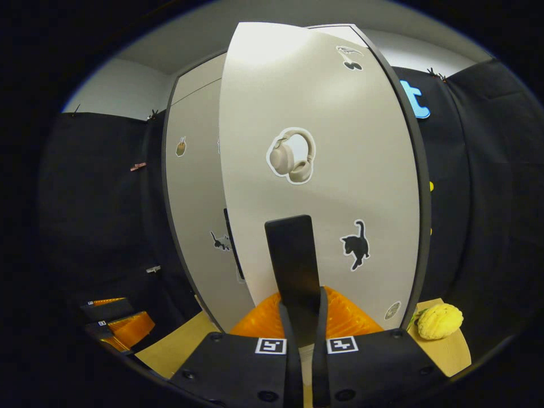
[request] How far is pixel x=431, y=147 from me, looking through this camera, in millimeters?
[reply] Around 308 mm
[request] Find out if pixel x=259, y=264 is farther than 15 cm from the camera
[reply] Nope
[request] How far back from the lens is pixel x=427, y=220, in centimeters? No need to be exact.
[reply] Around 10 cm
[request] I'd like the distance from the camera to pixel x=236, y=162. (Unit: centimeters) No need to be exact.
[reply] Around 11 cm
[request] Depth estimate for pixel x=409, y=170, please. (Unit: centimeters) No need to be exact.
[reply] Around 10 cm
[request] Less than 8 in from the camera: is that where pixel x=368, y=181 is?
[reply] Yep
